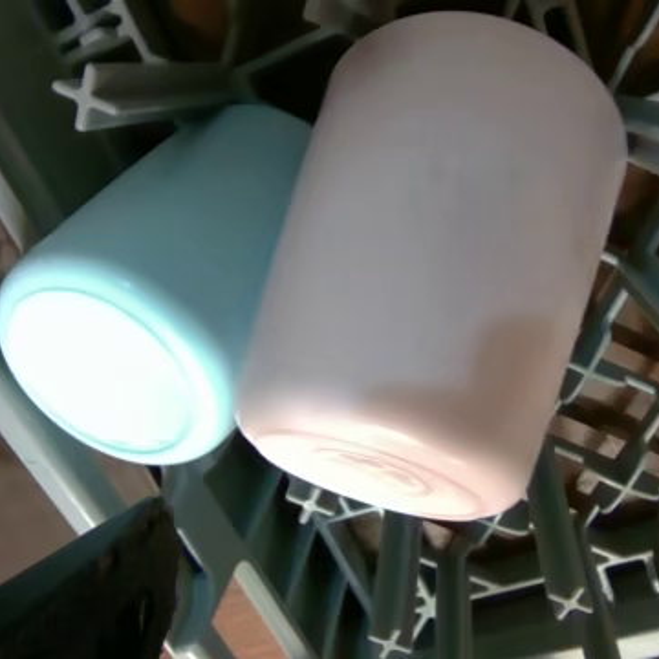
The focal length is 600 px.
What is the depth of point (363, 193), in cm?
10.9
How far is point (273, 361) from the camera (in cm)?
10.8
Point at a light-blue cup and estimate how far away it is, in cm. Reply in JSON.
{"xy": [129, 295], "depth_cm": 11.5}
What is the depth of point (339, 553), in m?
0.258
